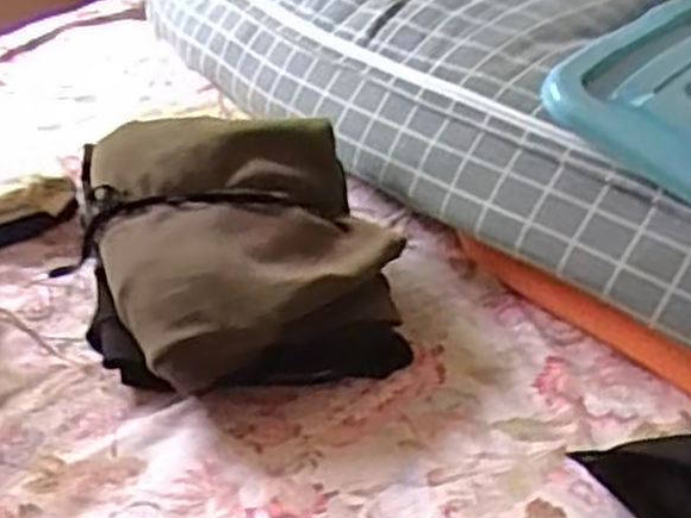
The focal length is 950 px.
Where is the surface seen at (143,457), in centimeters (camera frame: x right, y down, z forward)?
(-18.3, 18.1, 85.5)

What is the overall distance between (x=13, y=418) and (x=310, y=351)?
0.28m

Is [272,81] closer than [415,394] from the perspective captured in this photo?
No

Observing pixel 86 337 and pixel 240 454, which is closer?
pixel 240 454

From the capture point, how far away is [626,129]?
935 millimetres

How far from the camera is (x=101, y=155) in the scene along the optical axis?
1008 millimetres

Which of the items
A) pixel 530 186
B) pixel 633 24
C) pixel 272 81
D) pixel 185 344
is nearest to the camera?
pixel 185 344

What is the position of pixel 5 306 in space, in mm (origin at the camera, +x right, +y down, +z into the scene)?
(-356, 50, 985)

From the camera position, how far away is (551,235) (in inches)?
36.57

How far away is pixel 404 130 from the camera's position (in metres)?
1.05

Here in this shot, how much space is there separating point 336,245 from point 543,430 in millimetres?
268

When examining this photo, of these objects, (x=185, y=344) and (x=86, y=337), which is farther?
(x=86, y=337)

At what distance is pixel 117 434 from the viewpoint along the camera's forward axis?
0.88 meters

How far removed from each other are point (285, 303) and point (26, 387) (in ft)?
0.88

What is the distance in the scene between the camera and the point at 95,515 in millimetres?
801

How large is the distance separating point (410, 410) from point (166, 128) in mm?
382

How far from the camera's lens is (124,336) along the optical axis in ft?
2.94

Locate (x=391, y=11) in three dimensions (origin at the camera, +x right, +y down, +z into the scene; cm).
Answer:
(5.6, -30.4, 117.0)

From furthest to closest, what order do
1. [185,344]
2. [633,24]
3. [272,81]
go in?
1. [272,81]
2. [633,24]
3. [185,344]

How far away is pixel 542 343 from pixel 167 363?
0.40m

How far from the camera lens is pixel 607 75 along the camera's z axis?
979 mm

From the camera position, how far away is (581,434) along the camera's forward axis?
0.88 m

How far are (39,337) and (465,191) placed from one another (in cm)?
46.4
